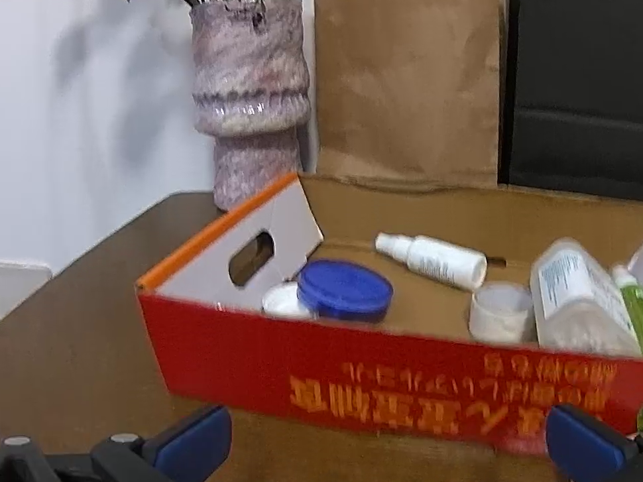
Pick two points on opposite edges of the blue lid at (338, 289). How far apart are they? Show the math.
Physical size: about 6.6 cm
Edge pixels: (297, 284), (392, 296)
Apparent size = sqrt((392 - 297)^2 + (296 - 284)^2) = 96 px
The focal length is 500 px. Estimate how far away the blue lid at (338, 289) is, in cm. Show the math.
Distance = focal length * physical size / apparent size = 500 * 6.6 / 96 = 34.4 cm
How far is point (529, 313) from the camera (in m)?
0.30
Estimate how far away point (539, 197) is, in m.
0.39
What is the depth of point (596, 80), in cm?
41.7
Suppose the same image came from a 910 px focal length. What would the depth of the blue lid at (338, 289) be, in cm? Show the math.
Distance = focal length * physical size / apparent size = 910 * 6.6 / 96 = 62.6 cm
